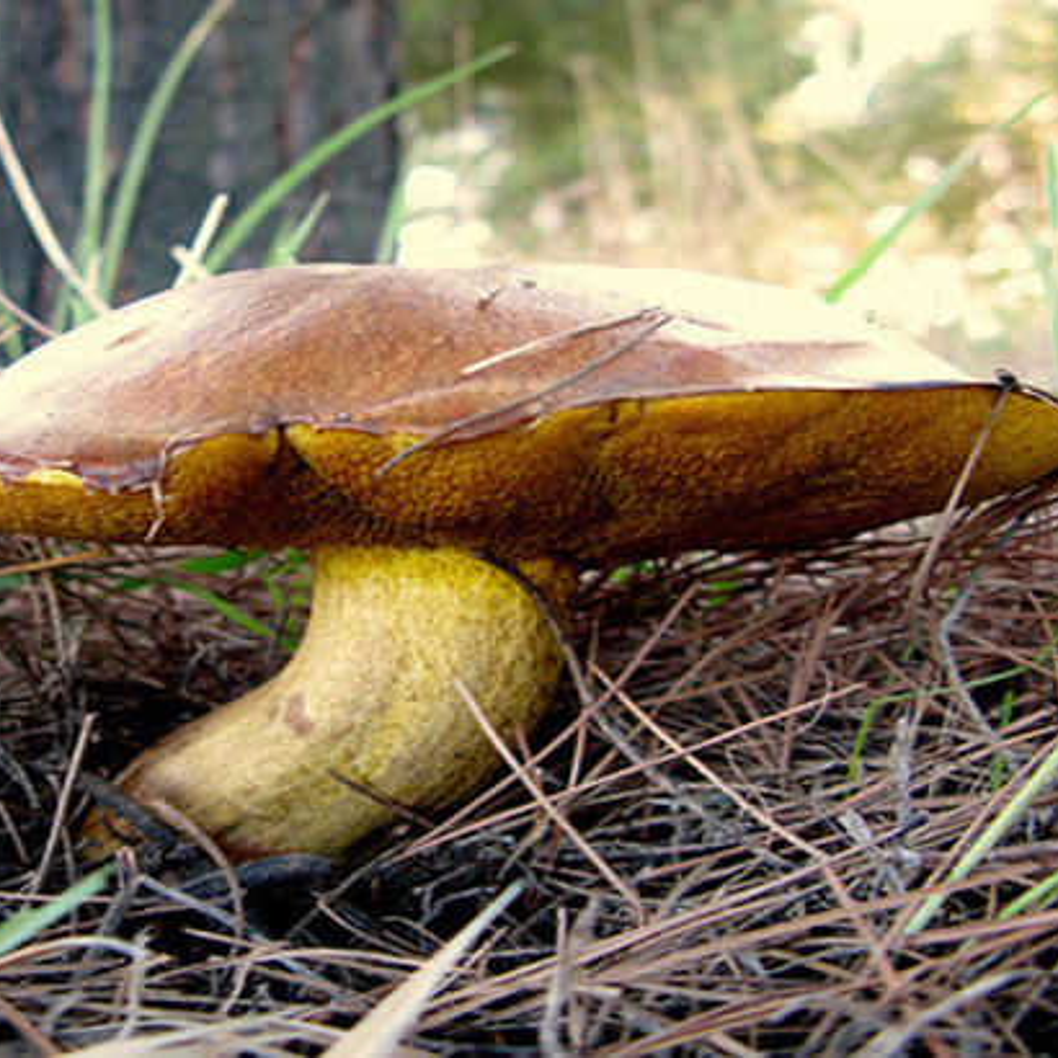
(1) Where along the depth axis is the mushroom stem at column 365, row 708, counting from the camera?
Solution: 14.1 cm
